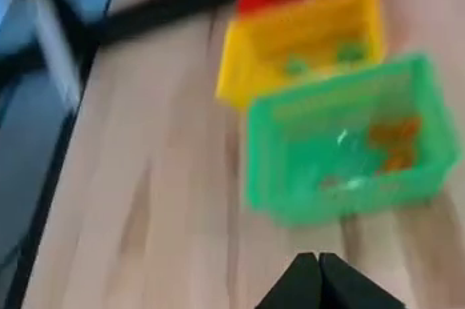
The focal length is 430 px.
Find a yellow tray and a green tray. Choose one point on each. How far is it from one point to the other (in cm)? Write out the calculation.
Yellow tray: pixel (297, 32), depth ≈ 44.5 cm
Green tray: pixel (331, 115), depth ≈ 38.0 cm
Gap across the image ≈ 10.1 cm
Depth gap = 44.5 − 38.0 = 6.5 cm
Distance = √(gap across the image² + depth gap²) = √(10.1² + 6.5²) = 12.0 cm
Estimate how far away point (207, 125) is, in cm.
46.2
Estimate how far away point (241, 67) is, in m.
0.436
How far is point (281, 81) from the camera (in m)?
0.454
